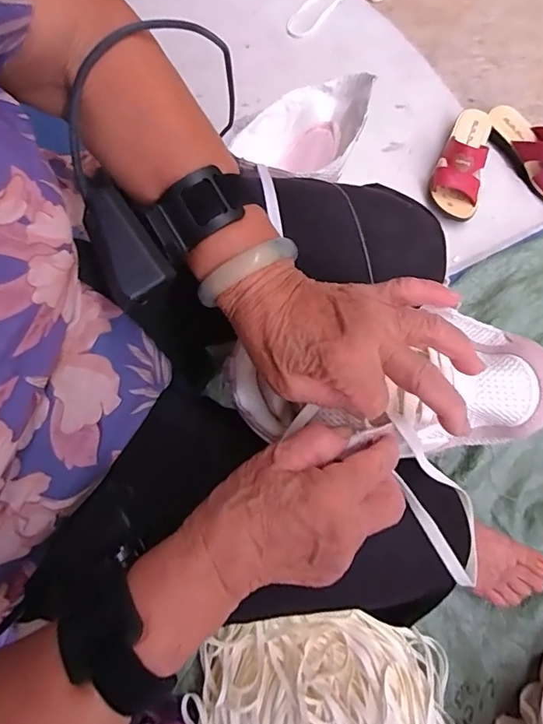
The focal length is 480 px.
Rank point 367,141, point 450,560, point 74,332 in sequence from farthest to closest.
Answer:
point 367,141
point 450,560
point 74,332

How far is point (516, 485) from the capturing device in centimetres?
74.0

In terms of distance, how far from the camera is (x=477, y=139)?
850 mm

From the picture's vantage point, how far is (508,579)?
677 millimetres

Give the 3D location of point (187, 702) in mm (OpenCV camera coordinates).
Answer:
(-103, 396, 669)

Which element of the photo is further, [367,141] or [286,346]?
[367,141]

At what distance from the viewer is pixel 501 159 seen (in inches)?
33.53

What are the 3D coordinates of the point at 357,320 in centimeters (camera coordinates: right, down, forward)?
(4.6, -2.6, 25.7)

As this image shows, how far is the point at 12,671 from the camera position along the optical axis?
0.834 ft

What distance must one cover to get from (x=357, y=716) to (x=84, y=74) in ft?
2.31

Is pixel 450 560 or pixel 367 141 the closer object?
pixel 450 560

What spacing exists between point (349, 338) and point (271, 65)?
895 mm

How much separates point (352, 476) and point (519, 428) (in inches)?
5.23

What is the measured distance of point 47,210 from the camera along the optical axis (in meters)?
0.23

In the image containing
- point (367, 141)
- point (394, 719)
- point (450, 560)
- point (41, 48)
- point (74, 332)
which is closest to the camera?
point (41, 48)

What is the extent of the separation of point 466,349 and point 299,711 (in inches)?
21.00

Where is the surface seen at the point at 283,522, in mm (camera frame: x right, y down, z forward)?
(6, 76, 263)

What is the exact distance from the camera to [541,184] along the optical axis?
0.83 metres

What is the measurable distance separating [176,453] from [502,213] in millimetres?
743

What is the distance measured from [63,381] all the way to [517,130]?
91.8 centimetres

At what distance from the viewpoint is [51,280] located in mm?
241

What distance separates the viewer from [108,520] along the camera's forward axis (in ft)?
0.96
